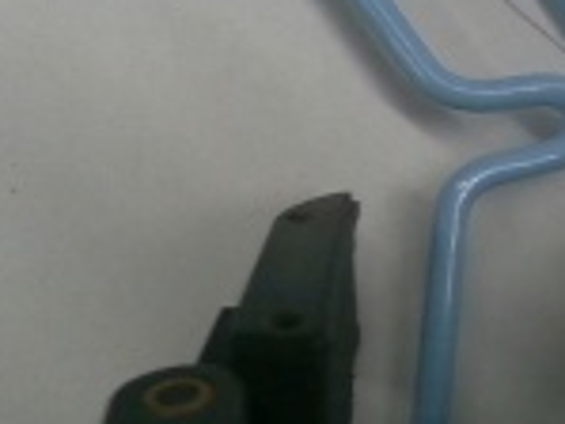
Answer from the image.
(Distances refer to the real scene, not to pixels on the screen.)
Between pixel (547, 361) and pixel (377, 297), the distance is 2.5 cm.
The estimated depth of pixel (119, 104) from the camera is 12.0 cm.
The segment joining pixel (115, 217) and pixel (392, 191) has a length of 3.8 cm.
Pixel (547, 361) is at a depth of 10.6 cm.
